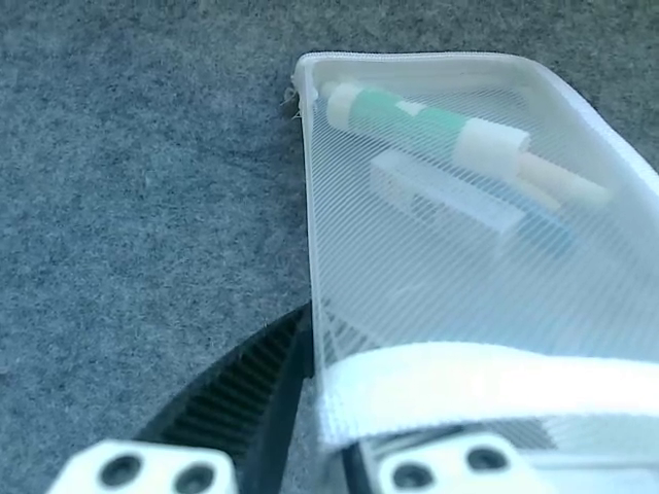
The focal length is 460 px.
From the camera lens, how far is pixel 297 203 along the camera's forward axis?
0.24m

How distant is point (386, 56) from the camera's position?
242mm

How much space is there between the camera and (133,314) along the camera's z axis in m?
0.23

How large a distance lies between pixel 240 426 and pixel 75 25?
27.0 centimetres

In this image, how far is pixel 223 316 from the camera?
231 mm

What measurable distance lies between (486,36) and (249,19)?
13.4cm

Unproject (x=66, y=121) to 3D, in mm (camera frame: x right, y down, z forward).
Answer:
(-141, -66, 252)

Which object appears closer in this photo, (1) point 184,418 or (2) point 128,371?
(1) point 184,418

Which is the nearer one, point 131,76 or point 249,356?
point 249,356

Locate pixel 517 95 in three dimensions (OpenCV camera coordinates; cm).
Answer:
(10.1, -7.9, 24.8)

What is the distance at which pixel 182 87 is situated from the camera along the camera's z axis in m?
0.26

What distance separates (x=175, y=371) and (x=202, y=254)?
0.190ft

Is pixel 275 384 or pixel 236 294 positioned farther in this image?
pixel 236 294

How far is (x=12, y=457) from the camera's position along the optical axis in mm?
218

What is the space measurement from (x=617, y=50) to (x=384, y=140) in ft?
0.50

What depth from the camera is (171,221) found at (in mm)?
241

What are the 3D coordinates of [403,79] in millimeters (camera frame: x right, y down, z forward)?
(39, -85, 243)

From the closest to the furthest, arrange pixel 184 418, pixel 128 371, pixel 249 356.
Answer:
pixel 184 418, pixel 249 356, pixel 128 371

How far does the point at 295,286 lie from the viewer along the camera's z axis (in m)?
0.23

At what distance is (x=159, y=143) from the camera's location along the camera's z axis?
9.82 inches

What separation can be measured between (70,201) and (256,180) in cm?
9.7

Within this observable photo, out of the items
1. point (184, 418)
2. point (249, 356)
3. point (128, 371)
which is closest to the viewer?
point (184, 418)

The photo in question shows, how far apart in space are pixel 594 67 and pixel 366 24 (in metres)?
0.13
